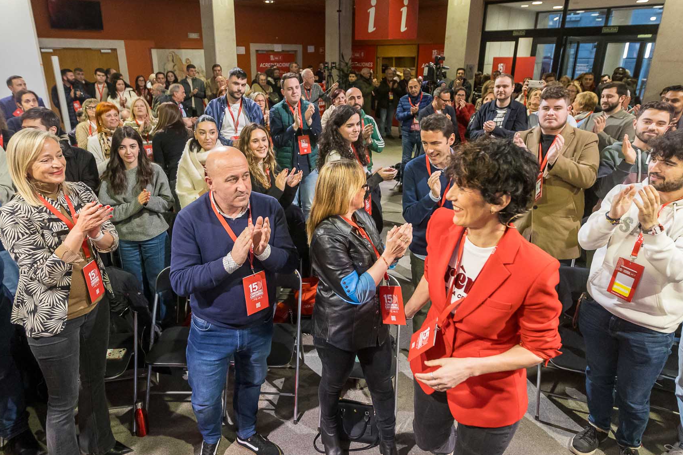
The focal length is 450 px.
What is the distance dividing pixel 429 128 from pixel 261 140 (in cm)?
134

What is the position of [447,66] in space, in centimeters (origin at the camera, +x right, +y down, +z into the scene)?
(283, -431, 1213)

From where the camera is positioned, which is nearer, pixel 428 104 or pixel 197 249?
pixel 197 249

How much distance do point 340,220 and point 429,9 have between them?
1586cm

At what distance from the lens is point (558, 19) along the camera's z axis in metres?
12.3

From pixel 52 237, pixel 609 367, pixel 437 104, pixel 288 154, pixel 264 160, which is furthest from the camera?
pixel 437 104

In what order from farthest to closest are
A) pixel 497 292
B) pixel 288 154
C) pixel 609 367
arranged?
pixel 288 154 → pixel 609 367 → pixel 497 292

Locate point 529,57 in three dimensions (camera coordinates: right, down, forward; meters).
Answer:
(5.15, -4.67, 12.52)

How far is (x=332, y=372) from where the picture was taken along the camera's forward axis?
216 centimetres

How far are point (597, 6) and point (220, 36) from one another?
9.53 metres

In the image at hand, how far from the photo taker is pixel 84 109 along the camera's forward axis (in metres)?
5.45

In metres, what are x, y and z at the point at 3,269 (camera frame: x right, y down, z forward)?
(-1.72, 0.21, 2.21)

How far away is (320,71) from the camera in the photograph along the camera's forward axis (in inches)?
503

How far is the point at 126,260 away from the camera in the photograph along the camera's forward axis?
3.30 metres

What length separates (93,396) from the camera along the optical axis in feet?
7.25

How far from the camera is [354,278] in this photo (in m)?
1.94

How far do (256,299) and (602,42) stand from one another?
12.7 meters

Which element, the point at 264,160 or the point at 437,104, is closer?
the point at 264,160

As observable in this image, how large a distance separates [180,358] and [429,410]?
146 centimetres

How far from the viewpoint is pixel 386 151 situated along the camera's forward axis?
10357 mm

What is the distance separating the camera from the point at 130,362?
3.04m

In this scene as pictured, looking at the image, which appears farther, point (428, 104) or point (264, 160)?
point (428, 104)

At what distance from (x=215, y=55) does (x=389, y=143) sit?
4837 mm
